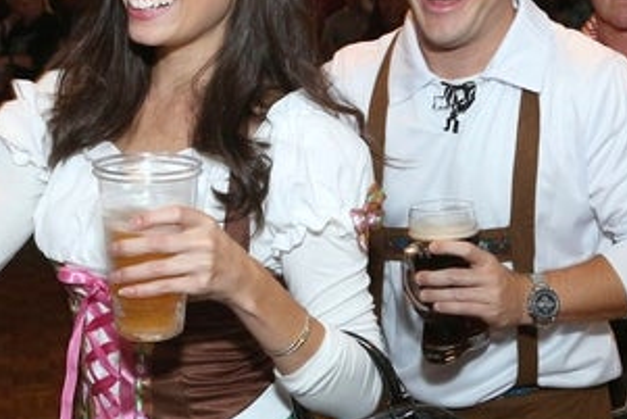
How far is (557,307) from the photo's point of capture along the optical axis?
1.96 meters

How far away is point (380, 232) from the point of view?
86.7 inches

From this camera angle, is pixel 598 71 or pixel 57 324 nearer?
pixel 598 71

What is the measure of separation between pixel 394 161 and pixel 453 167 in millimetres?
109

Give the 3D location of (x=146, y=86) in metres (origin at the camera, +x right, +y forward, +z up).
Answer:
(-0.25, 1.86, 0.18)

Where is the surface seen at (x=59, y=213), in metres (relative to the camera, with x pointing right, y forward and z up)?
(-0.35, 1.73, -0.01)

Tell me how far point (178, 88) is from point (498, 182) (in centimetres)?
63

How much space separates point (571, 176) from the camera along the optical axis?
213 cm

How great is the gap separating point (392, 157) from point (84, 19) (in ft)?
2.03

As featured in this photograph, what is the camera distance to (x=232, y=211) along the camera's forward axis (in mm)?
1618

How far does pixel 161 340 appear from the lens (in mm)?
1505

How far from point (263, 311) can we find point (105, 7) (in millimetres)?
675

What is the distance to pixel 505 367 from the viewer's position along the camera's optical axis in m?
2.18

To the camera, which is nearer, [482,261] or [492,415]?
[482,261]

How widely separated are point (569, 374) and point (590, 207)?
303 mm

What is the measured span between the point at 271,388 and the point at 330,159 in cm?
33

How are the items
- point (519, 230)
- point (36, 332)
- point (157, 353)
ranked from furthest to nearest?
1. point (36, 332)
2. point (519, 230)
3. point (157, 353)

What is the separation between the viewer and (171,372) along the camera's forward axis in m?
1.66

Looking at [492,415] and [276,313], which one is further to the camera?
[492,415]

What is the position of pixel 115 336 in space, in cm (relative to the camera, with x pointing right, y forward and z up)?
(-26, 166, -17)

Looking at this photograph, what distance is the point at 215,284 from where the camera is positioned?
4.49ft

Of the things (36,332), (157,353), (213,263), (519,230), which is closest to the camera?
(213,263)

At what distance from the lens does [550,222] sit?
7.08ft
